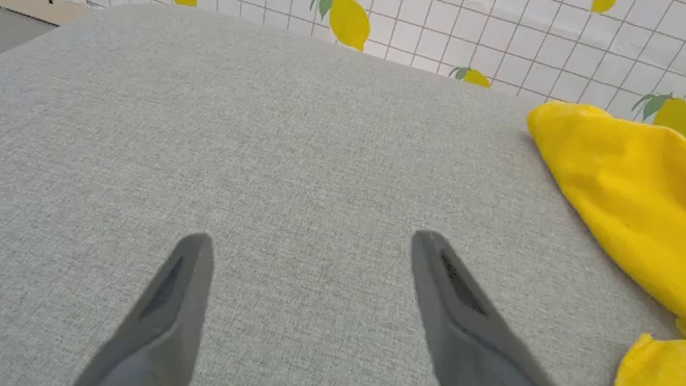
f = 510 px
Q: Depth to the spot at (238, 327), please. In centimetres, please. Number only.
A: 20.1
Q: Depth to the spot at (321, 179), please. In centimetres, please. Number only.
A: 28.1
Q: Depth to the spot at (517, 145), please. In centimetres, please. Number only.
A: 35.8
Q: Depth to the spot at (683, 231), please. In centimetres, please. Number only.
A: 26.6
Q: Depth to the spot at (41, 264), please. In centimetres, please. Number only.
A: 20.5
